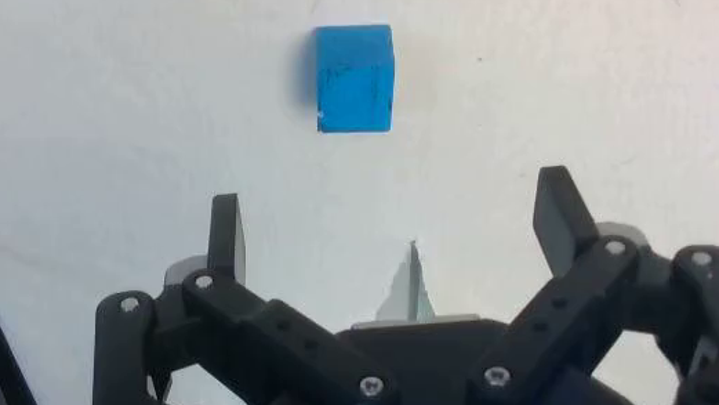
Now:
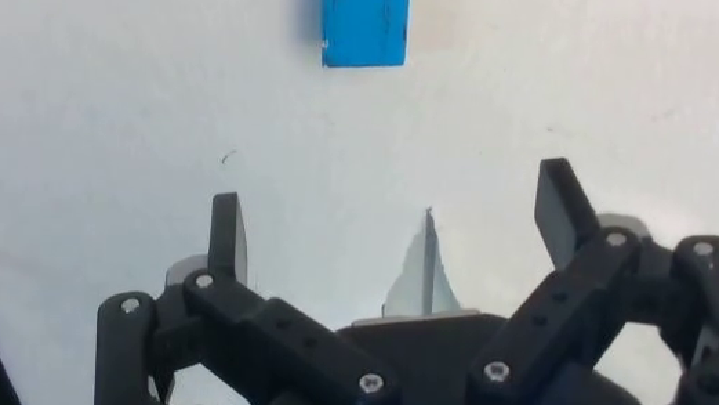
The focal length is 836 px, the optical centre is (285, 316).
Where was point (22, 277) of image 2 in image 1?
[44, 300]
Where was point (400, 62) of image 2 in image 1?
[387, 129]
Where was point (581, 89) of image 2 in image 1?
[548, 142]
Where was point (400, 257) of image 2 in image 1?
[388, 283]
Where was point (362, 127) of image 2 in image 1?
[353, 174]
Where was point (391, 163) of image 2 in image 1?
[379, 204]
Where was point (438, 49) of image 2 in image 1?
[420, 109]
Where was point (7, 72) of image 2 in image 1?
[34, 127]
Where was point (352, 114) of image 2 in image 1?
[344, 162]
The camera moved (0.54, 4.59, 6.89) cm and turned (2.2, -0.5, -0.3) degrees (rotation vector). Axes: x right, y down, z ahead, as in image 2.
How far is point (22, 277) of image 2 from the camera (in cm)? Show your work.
Same point in image 1: (44, 300)
Lens distortion: small
With the camera's turn undone = (44, 300) rotated by (-2.2, 0.5, 0.3) degrees = (52, 331)
Parallax in y = 331 - 277 = 54 px
Pixels from centre = 331 - 316 = 15 px
Depth = (focal length * move down - pixels from centre * move ahead) / parallax = (836 * 4.59 - 15 * 6.89) / 54 = (3837.24 - 103.35) / 54 = 3733.89 / 54 = 69.1 cm
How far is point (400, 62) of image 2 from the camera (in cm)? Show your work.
Same point in image 1: (387, 129)
Lens distortion: small
With the camera's turn undone = (387, 129) rotated by (-2.2, 0.5, 0.3) degrees = (394, 163)
Parallax in y = 163 - 62 = 101 px
Pixels from centre = 163 - 316 = -153 px
Depth = (focal length * move down - pixels from centre * move ahead) / parallax = (836 * 4.59 - (-153) * 6.89) / 101 = (3837.24 - (-1054.17)) / 101 = 4891.41 / 101 = 48.4 cm
